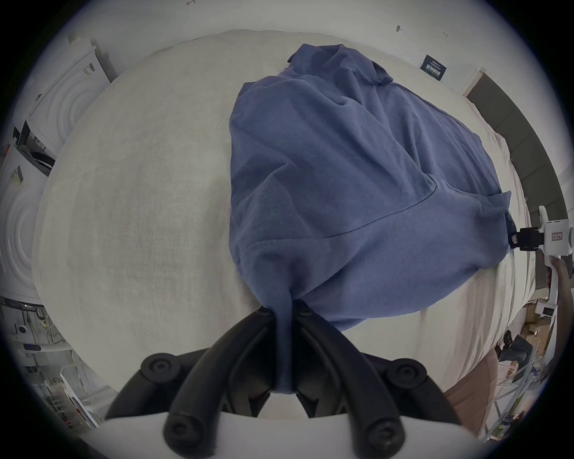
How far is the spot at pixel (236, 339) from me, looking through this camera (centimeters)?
Looks like 6.2 cm.
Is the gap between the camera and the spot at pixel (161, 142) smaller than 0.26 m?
yes
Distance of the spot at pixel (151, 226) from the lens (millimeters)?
That's 127 mm.
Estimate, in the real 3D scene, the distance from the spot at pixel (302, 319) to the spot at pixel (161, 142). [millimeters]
I get 234 mm.
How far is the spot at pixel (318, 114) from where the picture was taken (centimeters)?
It's 13.0 cm away.
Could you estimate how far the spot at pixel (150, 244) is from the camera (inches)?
That's 4.8 in.
